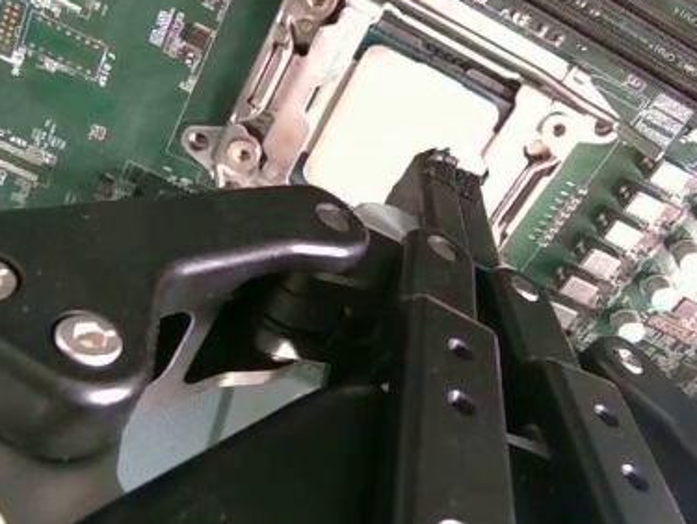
Question: Less than 26 centimetres from the camera: is that where the spot at 588,207 is?
Answer: Yes.

Question: Less than 10 centimetres from the camera: is that where the spot at 272,497 is?
Answer: Yes.

Question: Less than 4 centimetres from the camera: is that where the spot at 220,288 is?
Answer: No.

Question: Less than 28 centimetres from the camera: is that where the spot at 411,47 is?
Answer: Yes.

